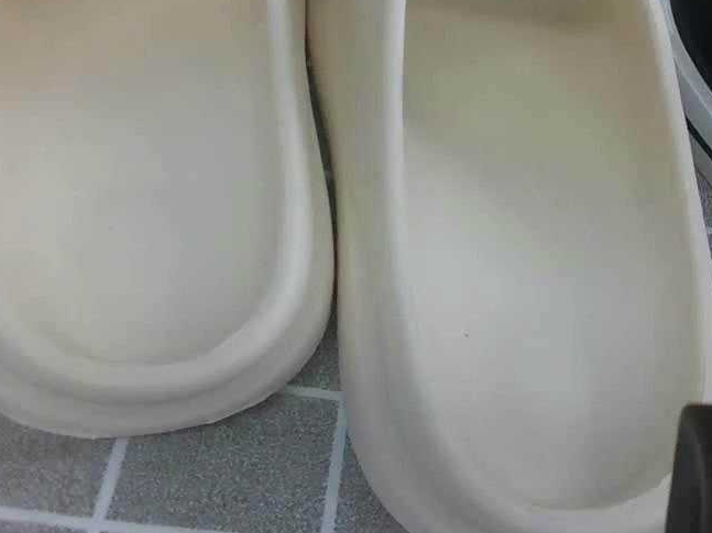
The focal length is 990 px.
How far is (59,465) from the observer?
0.752 feet

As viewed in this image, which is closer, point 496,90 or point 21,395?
point 21,395

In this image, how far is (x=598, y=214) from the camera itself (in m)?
0.271

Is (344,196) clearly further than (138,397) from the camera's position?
Yes

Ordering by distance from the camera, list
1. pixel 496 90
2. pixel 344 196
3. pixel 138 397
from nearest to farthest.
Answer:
pixel 138 397 → pixel 344 196 → pixel 496 90

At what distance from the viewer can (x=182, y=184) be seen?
0.858ft

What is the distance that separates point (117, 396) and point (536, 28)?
18.7cm

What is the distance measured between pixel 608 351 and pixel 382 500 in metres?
0.067

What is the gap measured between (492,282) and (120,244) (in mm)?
92

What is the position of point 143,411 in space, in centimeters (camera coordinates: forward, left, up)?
(22.0, 4.5, -3.1)

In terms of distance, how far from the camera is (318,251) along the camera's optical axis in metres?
0.246

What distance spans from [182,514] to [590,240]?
12.5 centimetres

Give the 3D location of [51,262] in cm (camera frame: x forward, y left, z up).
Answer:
(24.0, 7.0, 0.1)

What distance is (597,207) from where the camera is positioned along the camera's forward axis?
27.3 cm

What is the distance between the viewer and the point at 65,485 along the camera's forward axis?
0.226m

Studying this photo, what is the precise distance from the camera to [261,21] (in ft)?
0.952

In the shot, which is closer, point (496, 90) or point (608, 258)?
point (608, 258)

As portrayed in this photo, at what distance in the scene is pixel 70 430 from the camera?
226mm

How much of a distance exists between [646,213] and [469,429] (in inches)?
3.37

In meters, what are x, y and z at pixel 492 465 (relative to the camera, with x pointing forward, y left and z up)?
(0.215, -0.030, -0.043)

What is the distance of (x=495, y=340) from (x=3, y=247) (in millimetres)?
115

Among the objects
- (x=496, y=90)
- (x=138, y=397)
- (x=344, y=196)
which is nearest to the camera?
(x=138, y=397)

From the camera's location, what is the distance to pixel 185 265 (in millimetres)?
245
